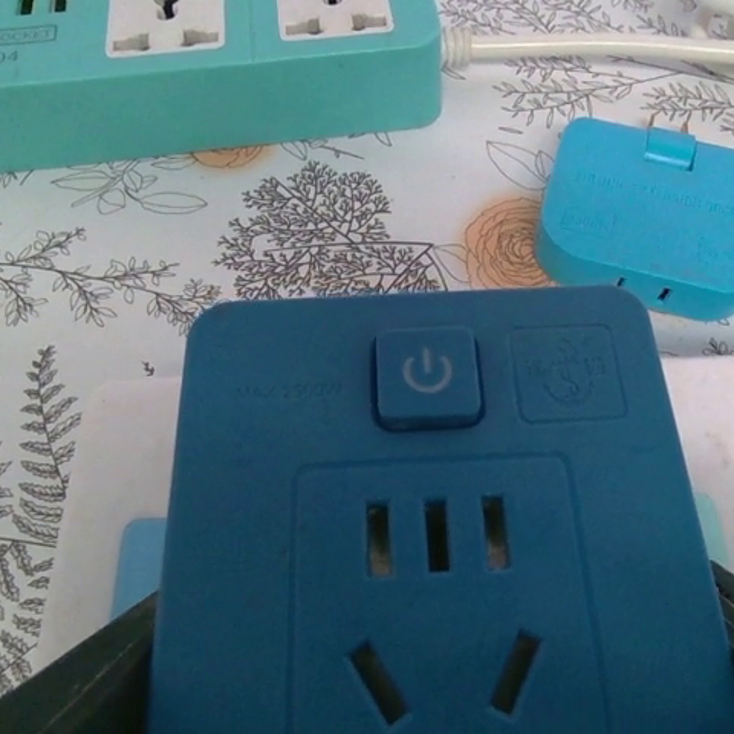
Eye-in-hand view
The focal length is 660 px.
Input: To get the light blue plug adapter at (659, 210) more centred, should the arm rotate the camera a bit right?
Output: Yes
Input: Coming at the light blue plug adapter from the side opposite the teal power strip: is that the right or left in the camera image?
Output: Right
Input: From the camera's view, if the gripper moved a little rightward, would the space between it and the teal power strip get larger or smaller?
Output: Larger
